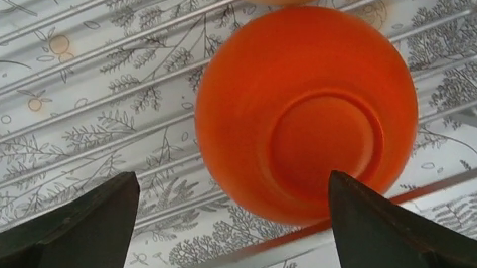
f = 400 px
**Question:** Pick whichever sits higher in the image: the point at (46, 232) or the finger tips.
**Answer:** the finger tips

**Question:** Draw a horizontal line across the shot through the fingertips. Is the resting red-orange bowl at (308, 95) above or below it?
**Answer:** above

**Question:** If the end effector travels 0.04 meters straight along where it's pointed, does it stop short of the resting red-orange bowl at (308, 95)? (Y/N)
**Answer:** N

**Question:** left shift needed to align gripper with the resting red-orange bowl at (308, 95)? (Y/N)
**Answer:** N

